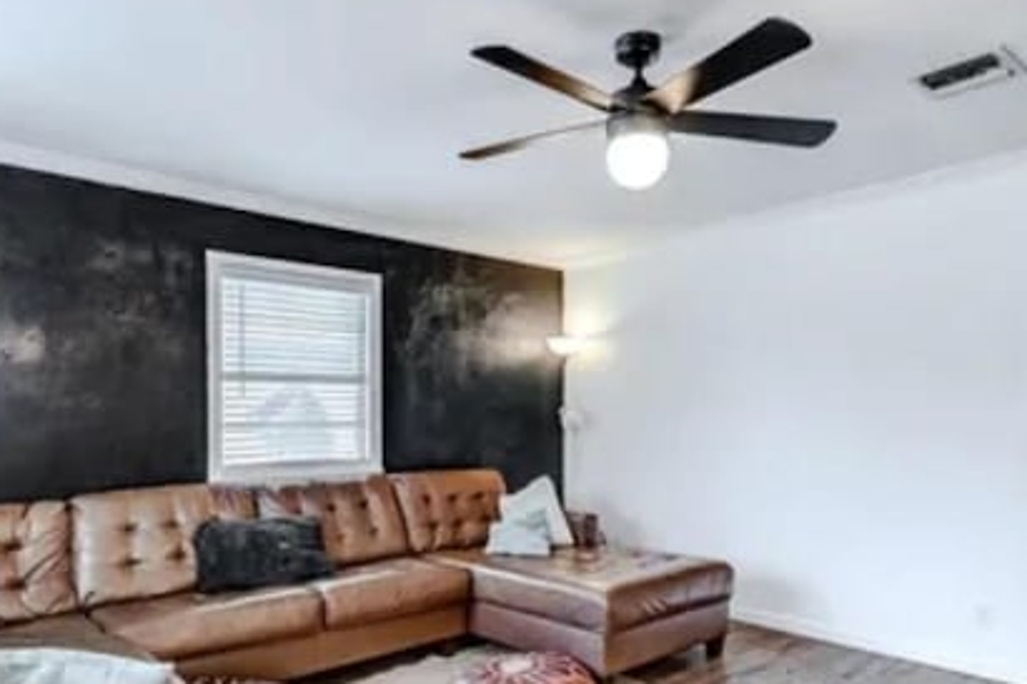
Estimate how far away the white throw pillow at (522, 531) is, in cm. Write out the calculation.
Edge pixels: (485, 542), (551, 542)
Real span ≈ 36.5 cm
Span in pixels = 551 - 485 = 66 px
Focal length ≈ 800 px
Depth = focal length * real span / span in pixels = 800 * 36.5 / 66 = 442.4 cm
